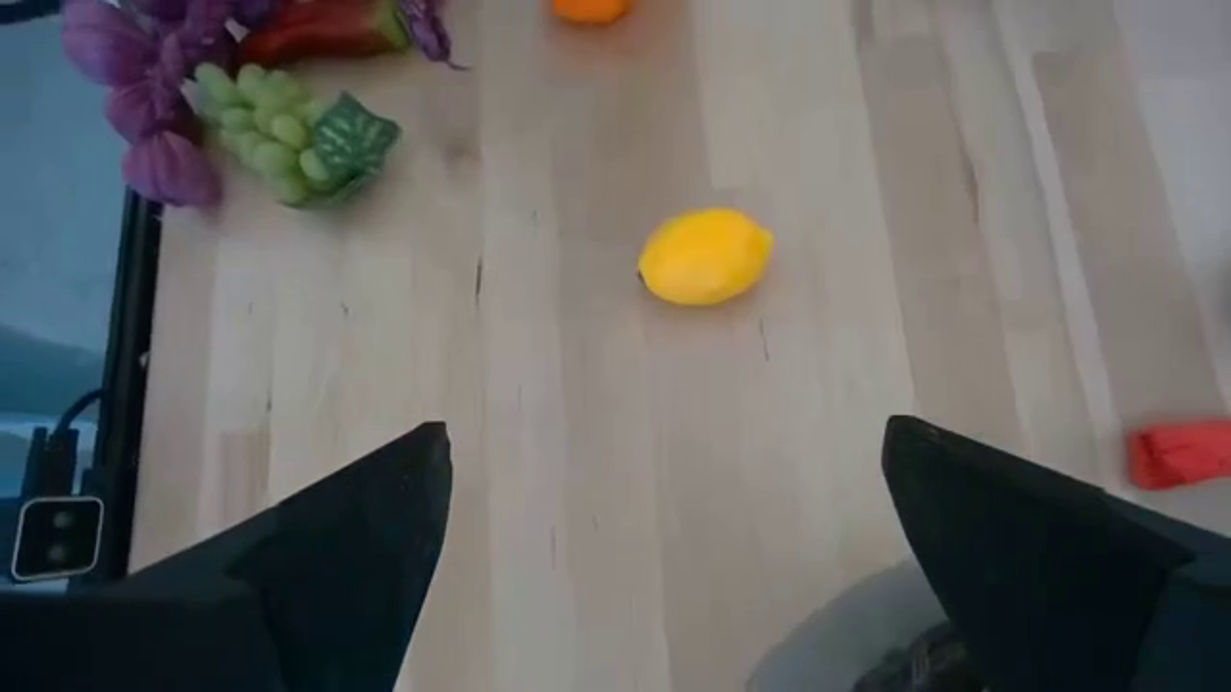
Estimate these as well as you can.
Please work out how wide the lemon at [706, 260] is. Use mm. 68
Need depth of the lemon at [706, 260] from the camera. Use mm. 317
